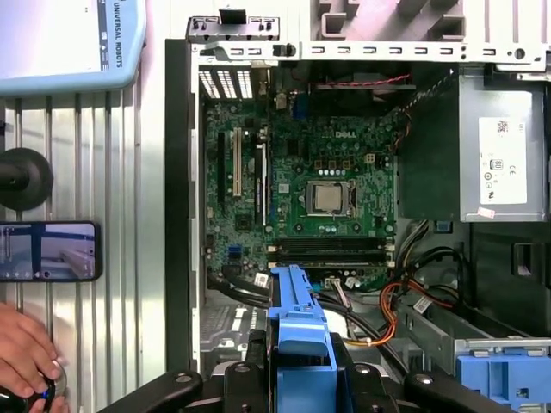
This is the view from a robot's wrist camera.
(1) Give me the range from the camera to point (445, 289).
Solution: 44.6 cm.
(2) What's the straight distance from point (427, 158) over to point (445, 289)?
Solution: 18.9 cm.
(3) In this picture, how far from the camera is point (15, 98)?
Solution: 43.8 cm.
(4) what is distance of point (24, 224) to the camera
Solution: 43.8 cm.
(5) Work out how far point (312, 240) is from the camera's viewpoint.
Solution: 43.4 cm.
(6) Which is farther from the spot the photo was taken from, point (427, 158) or point (369, 40)?
Solution: Point (369, 40).
